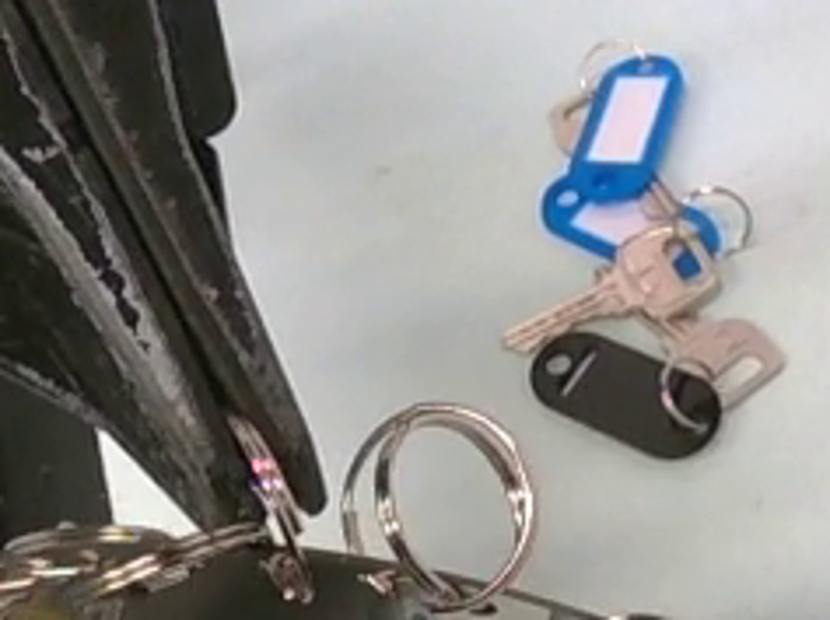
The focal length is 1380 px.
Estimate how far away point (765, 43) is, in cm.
36.2
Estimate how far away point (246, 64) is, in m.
0.426
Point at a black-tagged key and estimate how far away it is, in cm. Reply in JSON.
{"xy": [607, 387], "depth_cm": 32.4}
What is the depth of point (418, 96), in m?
0.395
